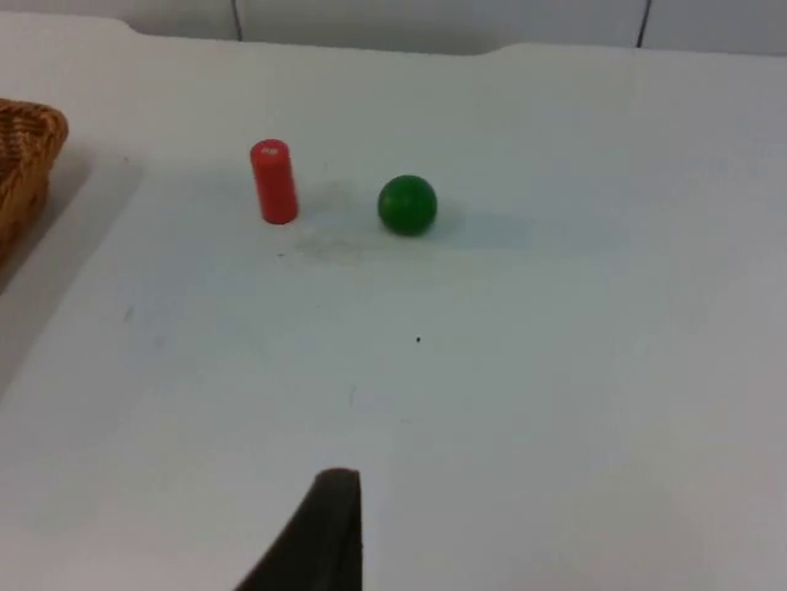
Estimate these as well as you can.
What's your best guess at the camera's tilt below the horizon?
48 degrees
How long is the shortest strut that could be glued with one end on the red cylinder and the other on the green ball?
2.5 inches
